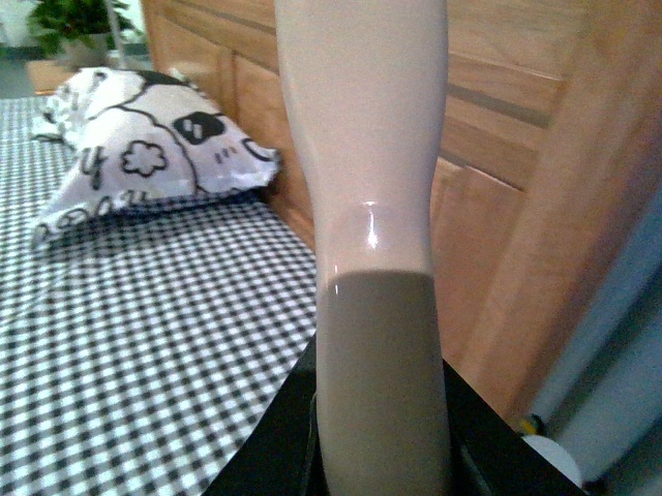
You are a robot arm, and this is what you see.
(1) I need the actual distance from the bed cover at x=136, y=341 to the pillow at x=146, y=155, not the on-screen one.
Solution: Approximately 30.7 cm
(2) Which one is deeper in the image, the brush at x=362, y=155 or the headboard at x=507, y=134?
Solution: The headboard
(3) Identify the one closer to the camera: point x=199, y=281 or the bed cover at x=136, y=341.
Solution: The bed cover at x=136, y=341
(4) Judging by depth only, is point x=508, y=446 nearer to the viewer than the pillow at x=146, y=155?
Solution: Yes
